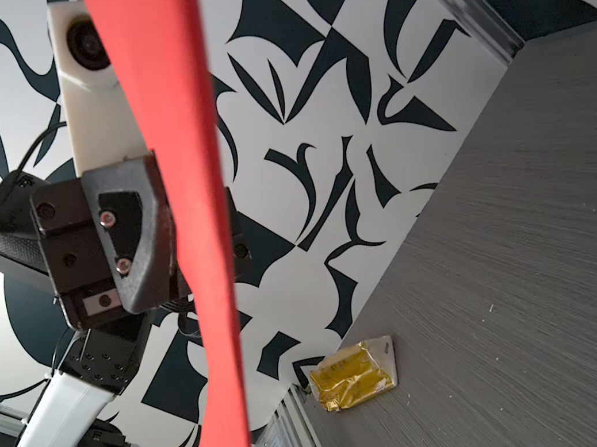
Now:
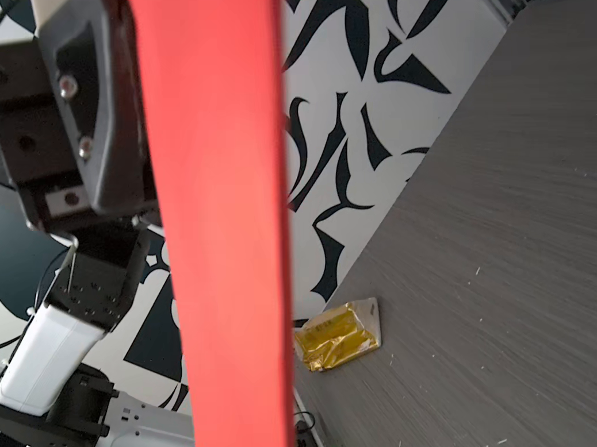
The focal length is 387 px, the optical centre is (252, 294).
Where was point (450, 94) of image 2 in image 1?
[455, 131]
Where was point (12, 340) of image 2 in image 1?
[34, 387]
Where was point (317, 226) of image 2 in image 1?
[329, 263]
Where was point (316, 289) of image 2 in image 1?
[330, 326]
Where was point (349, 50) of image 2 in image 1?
[351, 97]
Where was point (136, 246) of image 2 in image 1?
moved
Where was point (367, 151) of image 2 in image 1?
[375, 190]
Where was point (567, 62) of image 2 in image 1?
[568, 99]
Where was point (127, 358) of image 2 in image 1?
[145, 400]
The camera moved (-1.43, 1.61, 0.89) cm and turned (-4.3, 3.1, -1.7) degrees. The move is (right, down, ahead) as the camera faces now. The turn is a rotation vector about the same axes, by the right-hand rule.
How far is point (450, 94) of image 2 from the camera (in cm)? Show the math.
In image 1: (455, 131)
Lens distortion: small, but non-square pixels can throw off triangulation
Estimated depth ≈ 71.7 cm
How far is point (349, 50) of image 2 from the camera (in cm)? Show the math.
In image 1: (351, 97)
Lens distortion: small, but non-square pixels can throw off triangulation
Estimated depth ≈ 65.4 cm
